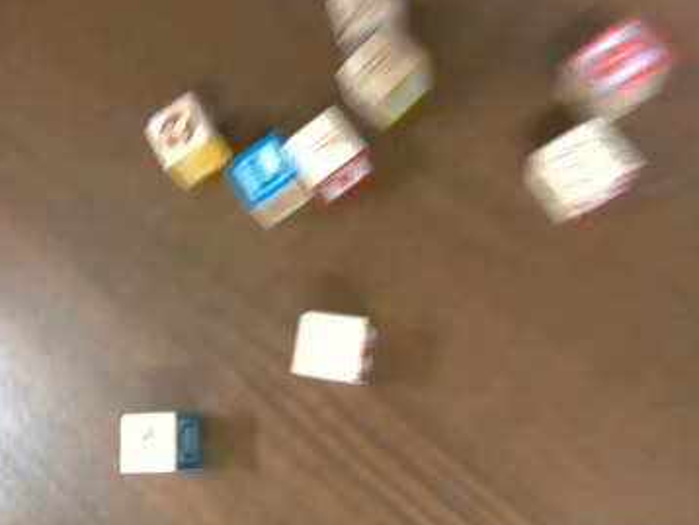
Q: Set the gripper width for the blue-faced cube at <161, 436>: how wide is it in cm?
A: roughly 4.0 cm
Q: Tell me how wide the yellow-sided cube at <190, 147> is. I need it in cm.
A: Roughly 3.4 cm.
Q: Need depth of the yellow-sided cube at <190, 147> from the camera. I need it in cm.
A: The yellow-sided cube at <190, 147> sits about 34.8 cm away.
